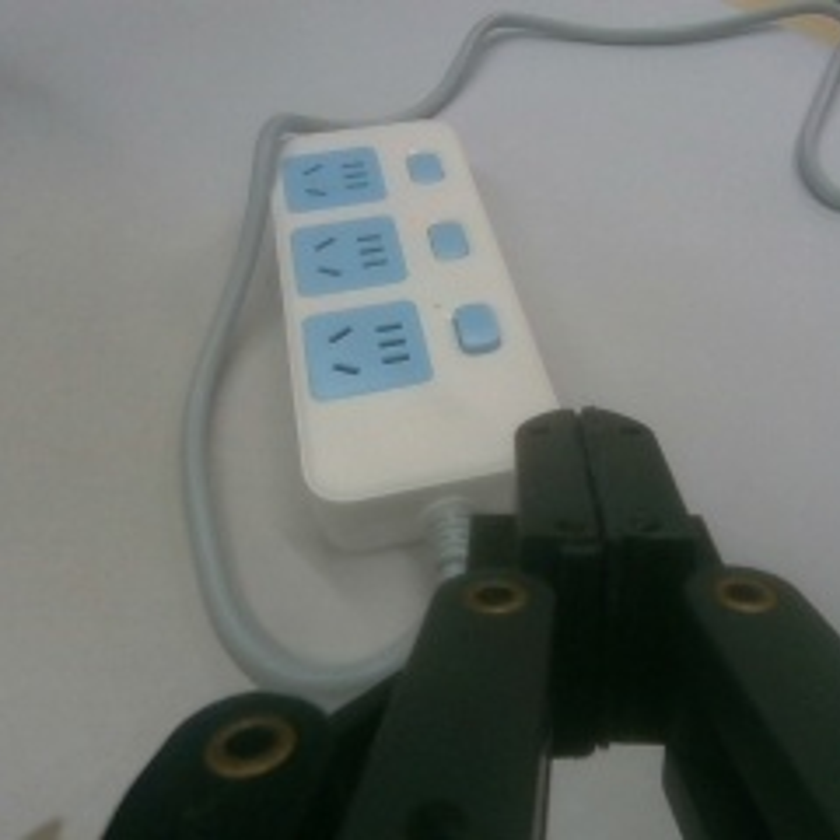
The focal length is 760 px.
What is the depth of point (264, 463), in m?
0.23
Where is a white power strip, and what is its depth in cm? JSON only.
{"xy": [414, 358], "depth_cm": 21.4}
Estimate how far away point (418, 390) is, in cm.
20.7
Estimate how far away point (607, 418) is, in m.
0.13
